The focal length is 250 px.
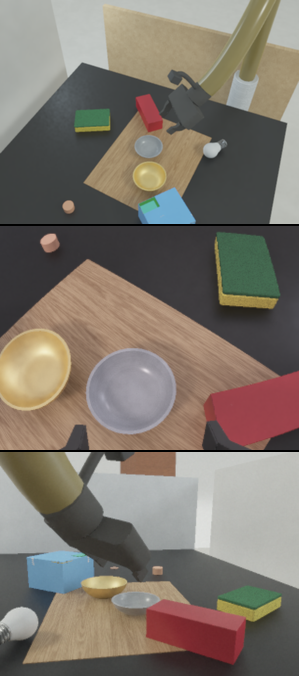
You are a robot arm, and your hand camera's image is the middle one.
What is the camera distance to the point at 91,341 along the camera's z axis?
0.283 meters

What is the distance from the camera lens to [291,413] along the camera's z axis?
18.5 centimetres

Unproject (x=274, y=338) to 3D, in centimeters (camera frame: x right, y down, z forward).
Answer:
(14.8, 0.2, 26.9)

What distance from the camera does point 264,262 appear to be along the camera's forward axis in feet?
0.950

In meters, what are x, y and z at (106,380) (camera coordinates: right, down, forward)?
(-0.044, 0.045, 0.250)

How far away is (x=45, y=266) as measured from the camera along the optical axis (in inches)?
13.92

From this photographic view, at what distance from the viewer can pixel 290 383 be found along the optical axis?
197 millimetres

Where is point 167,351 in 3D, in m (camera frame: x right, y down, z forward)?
(0.019, 0.015, 0.271)

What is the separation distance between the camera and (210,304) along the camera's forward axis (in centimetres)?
29.7

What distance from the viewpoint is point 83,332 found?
0.290m

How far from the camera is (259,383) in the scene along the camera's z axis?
200 mm

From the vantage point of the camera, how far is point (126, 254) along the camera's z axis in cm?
35.0
